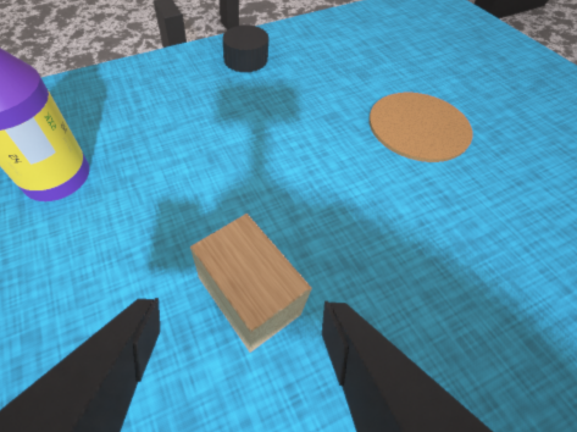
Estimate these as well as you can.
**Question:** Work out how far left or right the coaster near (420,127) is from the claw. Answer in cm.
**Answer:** Roughly 16.8 cm right for the coaster near (420,127).

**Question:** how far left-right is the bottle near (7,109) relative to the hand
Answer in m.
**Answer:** It's 0.148 m left.

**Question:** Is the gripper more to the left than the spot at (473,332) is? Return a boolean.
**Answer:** true

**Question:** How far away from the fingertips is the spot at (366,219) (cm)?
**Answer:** Approximately 17.0 cm.

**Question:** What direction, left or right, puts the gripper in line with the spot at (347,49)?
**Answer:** Going by the photo, right.

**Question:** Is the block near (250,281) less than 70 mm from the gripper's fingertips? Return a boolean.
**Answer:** true

